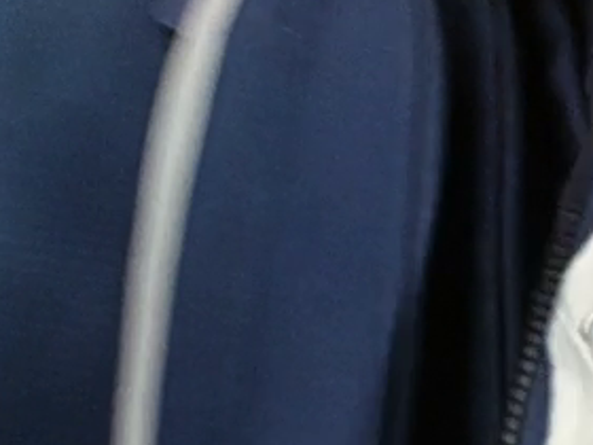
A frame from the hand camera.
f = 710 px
Next, the distance between the spot at 528,278 and the spot at 257,113. Measure in centimetres. A rough figure will do.
Answer: About 7 centimetres
Of the spot at 257,113 and the spot at 528,278, which sits deeper in the scene?
Answer: The spot at 257,113
Which is nearer to us in this shot, the spot at 310,380 or the spot at 123,62?
Answer: The spot at 310,380
How much distance separates the camera from the spot at 204,149? Measure in centimetres. A rough figure will do.
Answer: About 17 centimetres
The spot at 490,166 is how far from the camera? Measure in centimetres. A rough figure will do.
Answer: About 14 centimetres
camera to the spot at 284,159 distance pls
Measure in centimetres. A rough figure will do.
Answer: About 16 centimetres
